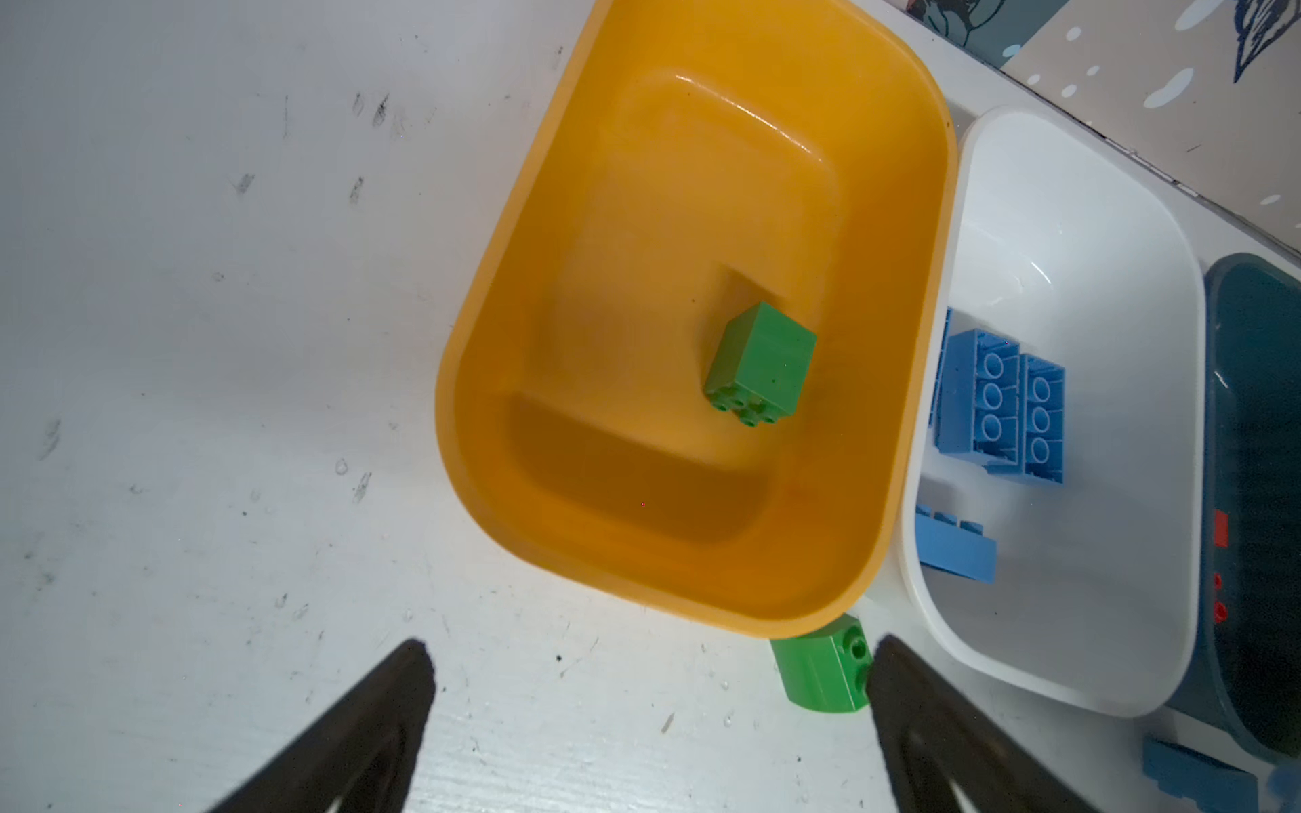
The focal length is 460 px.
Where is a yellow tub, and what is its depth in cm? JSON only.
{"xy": [738, 171], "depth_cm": 24.5}
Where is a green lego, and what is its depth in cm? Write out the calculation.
Pixel: (766, 348)
Endpoints: (741, 421), (780, 312)
Span in the image = √((780 - 741)² + (421 - 312)²) = 116 px
Physical span ≈ 5.0 cm
Distance from the camera = focal length × physical span / span in the image = 460 × 5.0 / 116 = 19.8 cm
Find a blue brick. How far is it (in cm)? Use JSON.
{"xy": [978, 435], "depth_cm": 24.1}
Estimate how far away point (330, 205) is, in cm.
19.2
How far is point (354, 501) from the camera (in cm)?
18.0
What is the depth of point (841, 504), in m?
0.186
